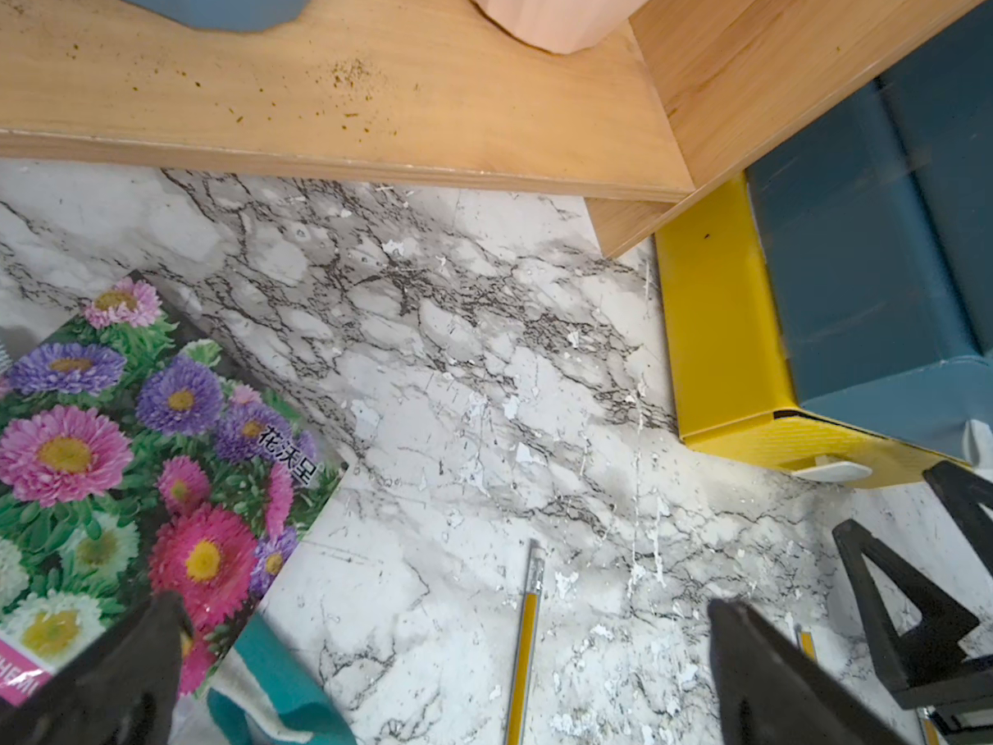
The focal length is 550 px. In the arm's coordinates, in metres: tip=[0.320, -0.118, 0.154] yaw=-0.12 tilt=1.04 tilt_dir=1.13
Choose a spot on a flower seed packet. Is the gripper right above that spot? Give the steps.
Flower seed packet: at (125, 477)
Spot straight below the gripper: (268, 629)
Gap right in the picture ≈ -0.056 m
Gap up in the picture ≈ 0.043 m
Picture right, in the arm's axes = (cos(yaw), sin(yaw)) = (cos(-0.12), sin(-0.12)) = (0.993, -0.120)
Picture up, in the arm's axes = (-sin(yaw), cos(yaw)) = (0.120, 0.993)
Move = gap right × picture right + gap up × picture up = -0.056 × (0.993, -0.120) + 0.043 × (0.120, 0.993) = (-0.050, 0.049) m
Target = tip + move = (0.320, -0.118) + (-0.050, 0.049) = (0.270, -0.069) m
Distance to move = √((-0.050)² + 0.049²) = 0.070 m
Lined up (within 0.02 m)? 0.070 ≥ 0.02, so no
